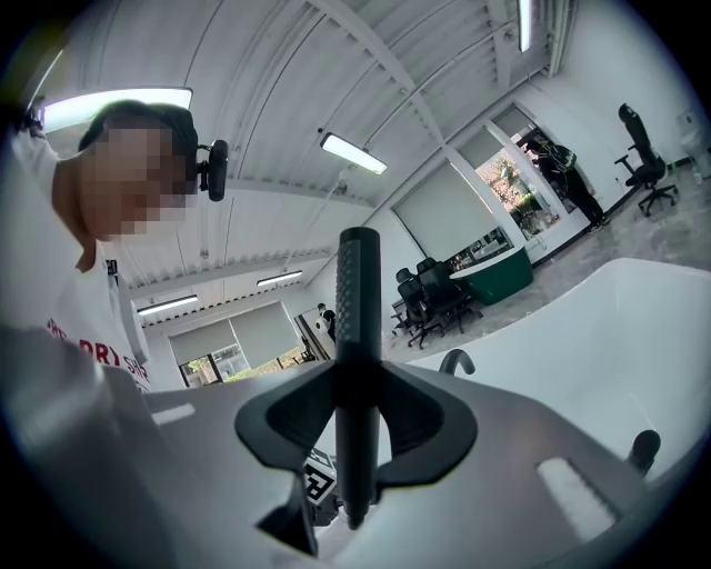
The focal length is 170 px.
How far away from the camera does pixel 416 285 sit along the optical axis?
240.6 cm

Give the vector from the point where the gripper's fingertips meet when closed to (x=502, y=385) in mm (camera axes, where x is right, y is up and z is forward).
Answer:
(686, -441, 465)

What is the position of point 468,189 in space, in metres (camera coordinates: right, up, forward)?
(1.983, 1.691, 2.519)

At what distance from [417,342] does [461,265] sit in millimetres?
1804

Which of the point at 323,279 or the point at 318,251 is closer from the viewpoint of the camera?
the point at 318,251

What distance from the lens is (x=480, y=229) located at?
2.585 metres

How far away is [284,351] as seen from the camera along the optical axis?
450.2 centimetres

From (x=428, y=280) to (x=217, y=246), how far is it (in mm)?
3333

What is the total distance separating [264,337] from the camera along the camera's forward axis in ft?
14.070

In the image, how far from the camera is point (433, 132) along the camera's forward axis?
2.037 m

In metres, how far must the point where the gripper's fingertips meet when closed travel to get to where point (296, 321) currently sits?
5.448

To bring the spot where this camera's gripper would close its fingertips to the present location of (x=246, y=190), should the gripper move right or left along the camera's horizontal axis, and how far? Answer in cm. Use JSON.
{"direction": "left", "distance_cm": 123.4}

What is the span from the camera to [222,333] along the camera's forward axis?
3.609 meters

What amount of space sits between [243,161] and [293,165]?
1.963 feet

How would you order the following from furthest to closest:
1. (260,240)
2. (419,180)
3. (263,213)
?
(419,180)
(260,240)
(263,213)

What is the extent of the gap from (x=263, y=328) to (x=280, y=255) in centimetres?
241.3

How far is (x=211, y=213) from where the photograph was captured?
61.82 inches

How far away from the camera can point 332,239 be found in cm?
412.2

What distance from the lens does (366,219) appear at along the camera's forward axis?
12.351 feet

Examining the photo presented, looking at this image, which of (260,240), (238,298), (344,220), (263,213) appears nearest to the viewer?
(263,213)

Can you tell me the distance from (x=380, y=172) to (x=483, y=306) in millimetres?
2563

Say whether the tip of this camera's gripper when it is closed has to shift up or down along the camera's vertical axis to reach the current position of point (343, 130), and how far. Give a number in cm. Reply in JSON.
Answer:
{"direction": "up", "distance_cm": 184.4}

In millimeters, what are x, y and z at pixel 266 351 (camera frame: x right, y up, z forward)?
(-2676, -1999, 4167)

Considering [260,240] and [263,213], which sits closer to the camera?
[263,213]

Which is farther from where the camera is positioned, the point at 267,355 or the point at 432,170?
the point at 267,355

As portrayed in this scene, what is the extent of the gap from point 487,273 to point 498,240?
1.070 metres

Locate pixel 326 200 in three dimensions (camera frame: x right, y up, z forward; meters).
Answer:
(-0.515, 1.222, 2.344)
